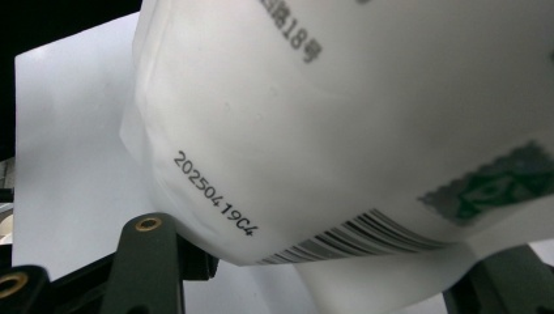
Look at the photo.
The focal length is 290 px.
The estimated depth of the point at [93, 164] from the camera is 18 centimetres.
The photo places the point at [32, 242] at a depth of 15 centimetres.
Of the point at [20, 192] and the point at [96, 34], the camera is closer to the point at [20, 192].
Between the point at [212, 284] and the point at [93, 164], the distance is 12 centimetres.
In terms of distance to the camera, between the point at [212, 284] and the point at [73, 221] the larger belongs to the point at [73, 221].
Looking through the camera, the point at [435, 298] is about 11 centimetres away.
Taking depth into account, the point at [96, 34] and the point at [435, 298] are 36 centimetres apart.
